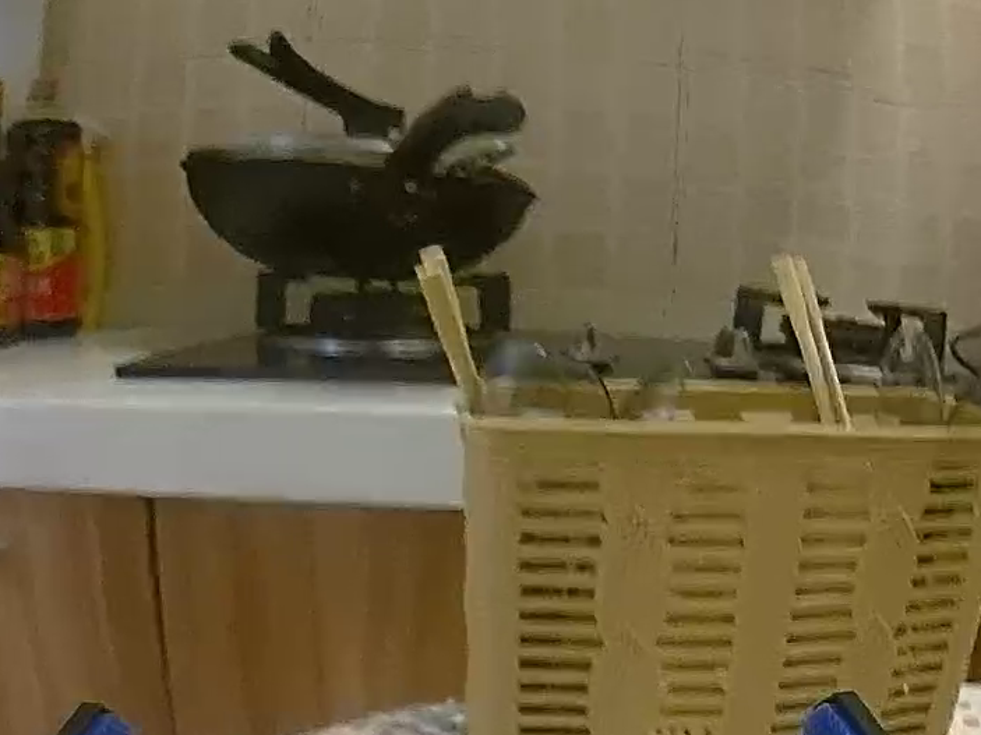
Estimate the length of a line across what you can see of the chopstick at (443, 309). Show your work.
True size: about 5.2 cm
Edge pixels: (427, 247), (472, 414)
Size in pixels = sqrt((472 - 427)^2 + (414 - 247)^2) = 173 px
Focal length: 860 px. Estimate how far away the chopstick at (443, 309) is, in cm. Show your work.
Depth = focal length * true size / size in pixels = 860 * 5.2 / 173 = 25.8 cm
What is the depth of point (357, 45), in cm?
93.6
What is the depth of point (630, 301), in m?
1.00
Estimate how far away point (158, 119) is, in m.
0.96
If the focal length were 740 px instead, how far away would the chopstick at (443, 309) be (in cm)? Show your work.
Depth = focal length * true size / size in pixels = 740 * 5.2 / 173 = 22.2 cm
